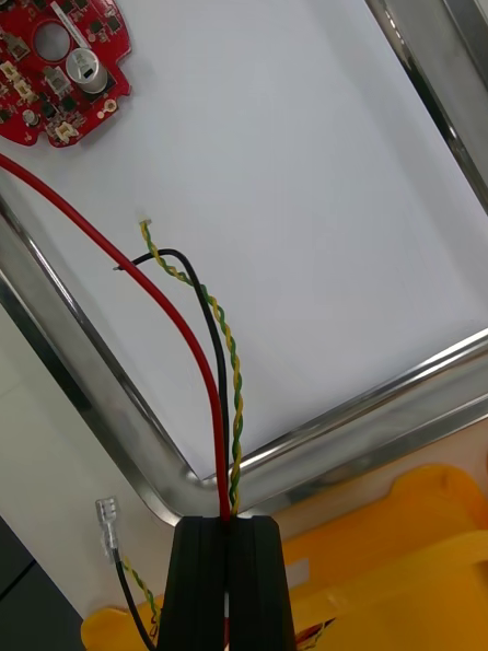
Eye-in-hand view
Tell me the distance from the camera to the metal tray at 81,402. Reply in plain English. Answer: Estimated at 235 millimetres.
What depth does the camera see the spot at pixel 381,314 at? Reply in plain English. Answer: Looks like 234 millimetres.
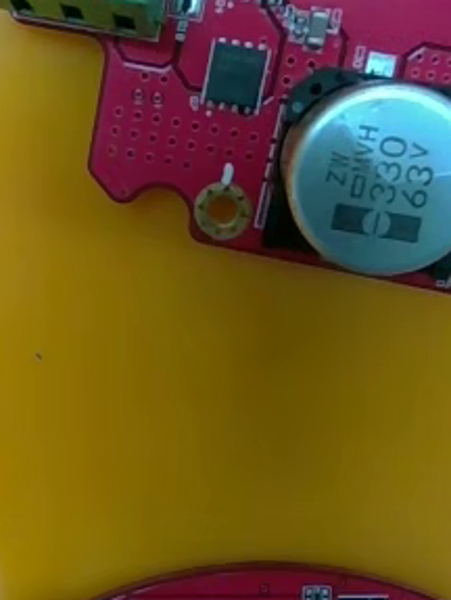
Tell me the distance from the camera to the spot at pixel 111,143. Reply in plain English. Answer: Estimated at 84 millimetres.
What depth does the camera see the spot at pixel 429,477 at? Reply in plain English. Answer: Looks like 107 millimetres.
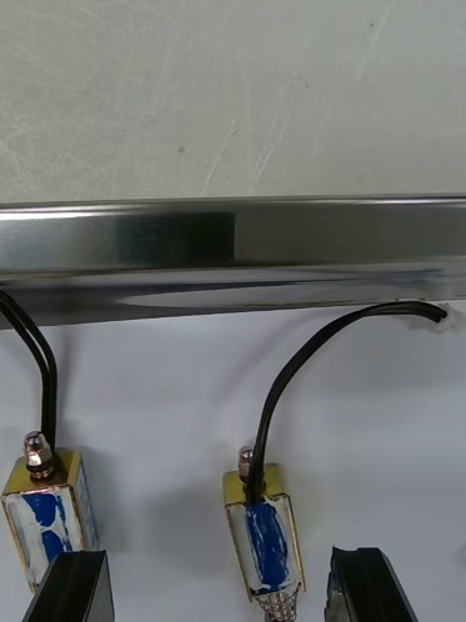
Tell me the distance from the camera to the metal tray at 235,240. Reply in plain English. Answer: Estimated at 84 millimetres.
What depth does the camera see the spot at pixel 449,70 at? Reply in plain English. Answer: Looks like 113 millimetres.
